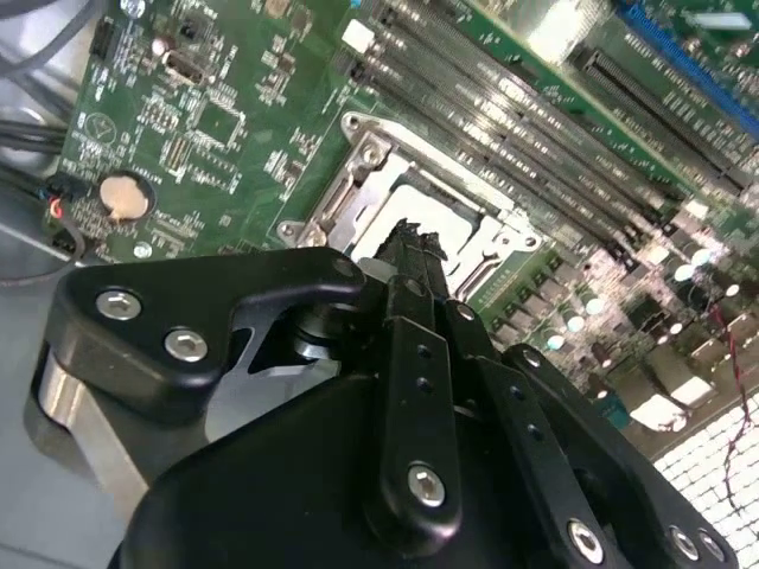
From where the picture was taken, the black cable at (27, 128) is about 19.9 cm away.
